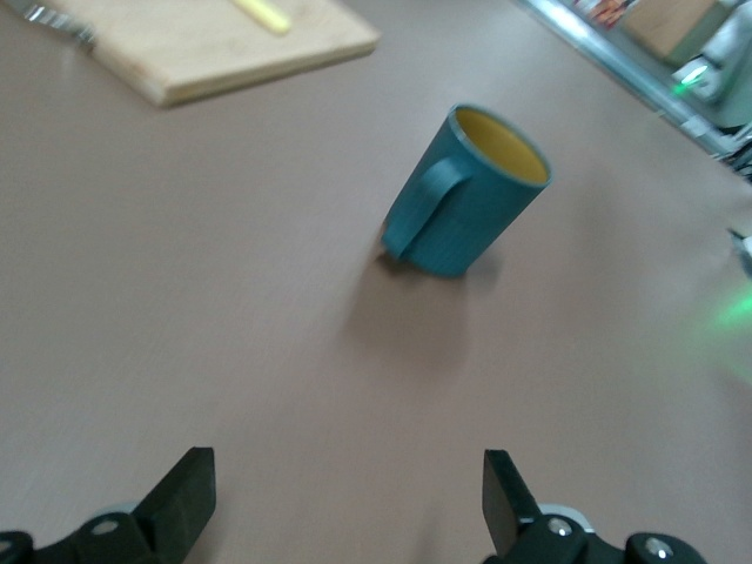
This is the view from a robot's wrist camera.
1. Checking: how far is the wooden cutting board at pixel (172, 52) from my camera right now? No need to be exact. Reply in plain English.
Its depth is about 33cm.
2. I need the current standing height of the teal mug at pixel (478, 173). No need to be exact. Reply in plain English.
It stands 9cm high.
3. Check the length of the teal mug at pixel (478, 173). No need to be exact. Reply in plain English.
close to 12cm
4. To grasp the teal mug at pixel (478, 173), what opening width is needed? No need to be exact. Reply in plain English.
About 7cm.
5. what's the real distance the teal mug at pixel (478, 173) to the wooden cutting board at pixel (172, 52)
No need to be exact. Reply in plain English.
About 24cm, straight-line.
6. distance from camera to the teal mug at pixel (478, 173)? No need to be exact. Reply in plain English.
Roughly 27cm from the viewpoint.
